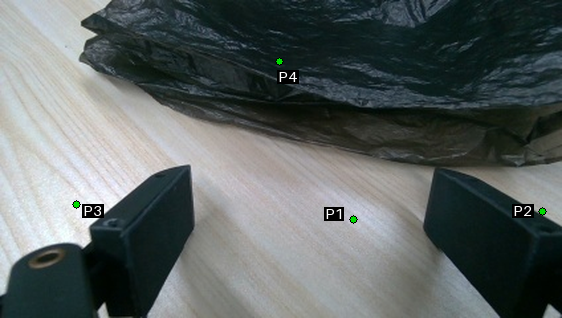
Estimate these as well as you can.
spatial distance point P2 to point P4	0.111 meters.
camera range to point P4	0.105 meters.
